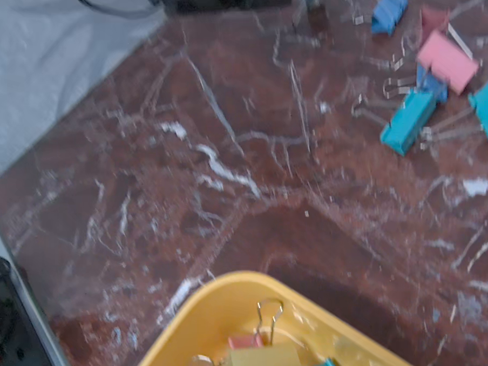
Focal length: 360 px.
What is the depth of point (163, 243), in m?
0.37
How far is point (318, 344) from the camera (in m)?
0.27
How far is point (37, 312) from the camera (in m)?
0.38
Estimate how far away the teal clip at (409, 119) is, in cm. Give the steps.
Physical size ≈ 5.6 cm
Endpoints: (390, 147), (428, 93)
Apparent size = √((428 - 390)² + (147 - 93)²) = 66 px
Depth = focal length × physical size / apparent size = 360 × 5.6 / 66 = 30.5 cm
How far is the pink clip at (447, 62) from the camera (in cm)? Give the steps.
Physical size ≈ 5.2 cm
Endpoints: (424, 43), (469, 80)
Apparent size = √((469 - 424)² + (80 - 43)²) = 58 px
Depth = focal length × physical size / apparent size = 360 × 5.2 / 58 = 32.3 cm
